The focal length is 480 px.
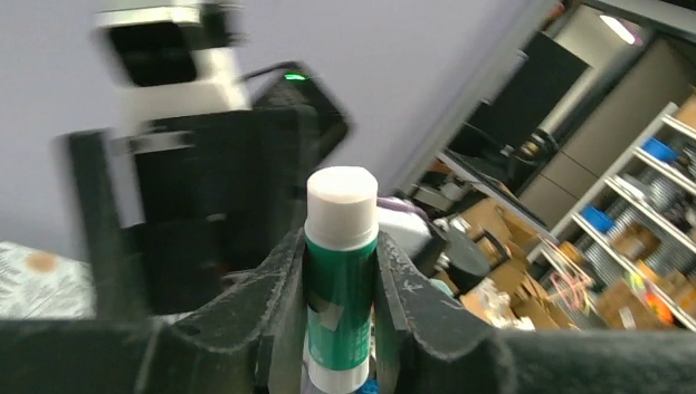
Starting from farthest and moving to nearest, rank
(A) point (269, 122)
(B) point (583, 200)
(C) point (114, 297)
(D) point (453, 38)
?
(B) point (583, 200)
(D) point (453, 38)
(A) point (269, 122)
(C) point (114, 297)

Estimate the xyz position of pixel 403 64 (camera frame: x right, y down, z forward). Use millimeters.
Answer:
(87, -207, 743)

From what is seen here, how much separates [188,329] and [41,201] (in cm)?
77.6

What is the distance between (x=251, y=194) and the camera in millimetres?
239

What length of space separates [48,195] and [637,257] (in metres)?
4.025

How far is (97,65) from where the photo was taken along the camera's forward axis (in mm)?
631

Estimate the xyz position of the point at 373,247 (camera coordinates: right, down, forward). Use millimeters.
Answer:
(7, 13, 129)

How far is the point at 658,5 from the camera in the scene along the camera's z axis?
4229 millimetres

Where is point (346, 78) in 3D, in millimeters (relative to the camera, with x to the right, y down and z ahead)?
(-2, -182, 731)

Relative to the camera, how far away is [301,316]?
0.124 meters

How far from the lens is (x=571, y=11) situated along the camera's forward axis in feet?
16.053

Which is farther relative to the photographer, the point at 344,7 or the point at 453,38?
the point at 453,38

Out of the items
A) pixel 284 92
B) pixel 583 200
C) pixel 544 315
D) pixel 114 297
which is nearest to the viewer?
pixel 114 297

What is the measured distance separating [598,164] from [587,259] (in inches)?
34.21

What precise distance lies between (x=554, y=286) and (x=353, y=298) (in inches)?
165.92

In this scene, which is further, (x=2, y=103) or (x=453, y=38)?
(x=453, y=38)

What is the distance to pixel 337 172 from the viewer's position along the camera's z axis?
0.126 meters

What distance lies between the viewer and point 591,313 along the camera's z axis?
364.4cm

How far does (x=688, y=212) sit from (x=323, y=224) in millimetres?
4217

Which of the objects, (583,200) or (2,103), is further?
(583,200)

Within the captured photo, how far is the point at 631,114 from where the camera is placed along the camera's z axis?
162.32 inches

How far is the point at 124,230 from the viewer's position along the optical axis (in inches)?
8.60

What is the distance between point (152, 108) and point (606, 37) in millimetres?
5198
